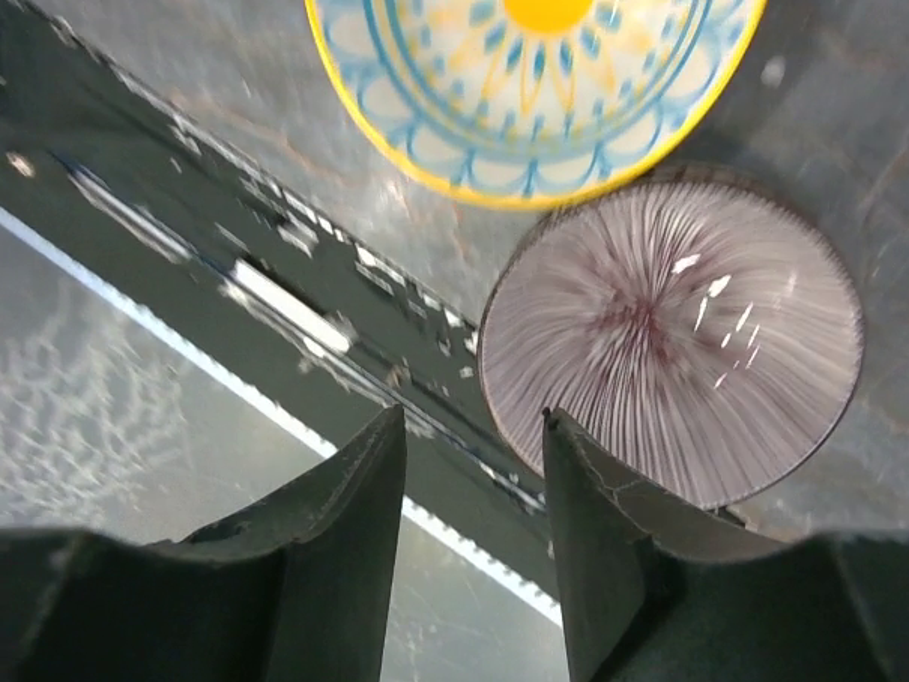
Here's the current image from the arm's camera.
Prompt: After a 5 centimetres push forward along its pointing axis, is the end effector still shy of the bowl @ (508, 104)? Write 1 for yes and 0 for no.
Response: 1

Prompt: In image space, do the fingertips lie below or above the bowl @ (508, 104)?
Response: Below.

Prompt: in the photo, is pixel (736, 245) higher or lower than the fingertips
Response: Higher.

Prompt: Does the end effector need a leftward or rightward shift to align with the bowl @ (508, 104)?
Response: Right.

